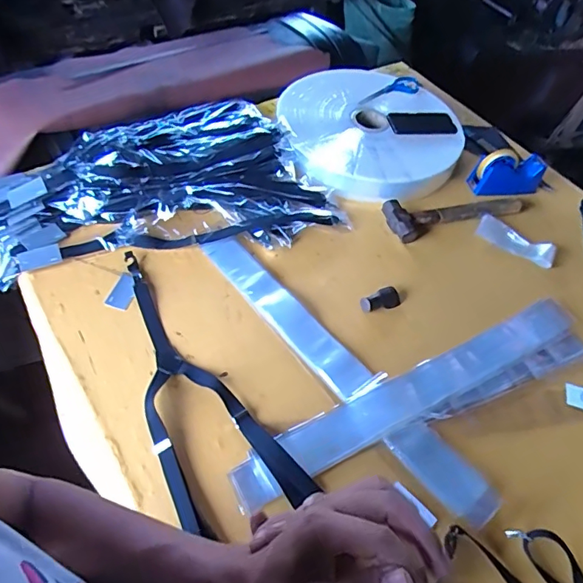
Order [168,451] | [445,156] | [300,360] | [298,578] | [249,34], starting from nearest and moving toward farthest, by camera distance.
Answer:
1. [298,578]
2. [168,451]
3. [300,360]
4. [445,156]
5. [249,34]

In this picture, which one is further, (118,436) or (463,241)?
(463,241)

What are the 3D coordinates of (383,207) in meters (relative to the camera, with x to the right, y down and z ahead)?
(0.196, -0.178, 1.021)

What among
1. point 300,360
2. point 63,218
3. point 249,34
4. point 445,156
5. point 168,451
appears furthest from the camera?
point 249,34

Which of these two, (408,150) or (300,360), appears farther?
(408,150)

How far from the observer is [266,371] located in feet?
2.549

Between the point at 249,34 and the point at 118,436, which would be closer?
the point at 118,436

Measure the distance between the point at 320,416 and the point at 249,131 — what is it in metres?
0.637

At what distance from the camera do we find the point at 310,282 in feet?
2.948

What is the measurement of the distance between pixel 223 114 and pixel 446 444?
840mm

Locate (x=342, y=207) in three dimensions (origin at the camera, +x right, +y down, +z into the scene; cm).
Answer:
(10.9, -18.0, 102.6)

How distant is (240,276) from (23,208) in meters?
0.429

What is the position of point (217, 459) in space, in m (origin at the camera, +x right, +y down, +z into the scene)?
(-0.108, 0.243, 0.692)

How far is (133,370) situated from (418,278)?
1.794ft

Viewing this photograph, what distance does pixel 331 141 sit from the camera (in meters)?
1.087

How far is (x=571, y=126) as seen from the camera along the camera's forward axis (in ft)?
7.451

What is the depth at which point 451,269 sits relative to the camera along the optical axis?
0.949 metres

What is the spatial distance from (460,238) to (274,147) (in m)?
0.439

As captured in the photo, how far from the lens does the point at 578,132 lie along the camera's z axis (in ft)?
7.360

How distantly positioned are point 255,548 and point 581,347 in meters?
0.757

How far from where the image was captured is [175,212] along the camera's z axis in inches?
37.15

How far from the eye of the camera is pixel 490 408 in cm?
77.3

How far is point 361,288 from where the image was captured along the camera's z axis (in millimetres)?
888
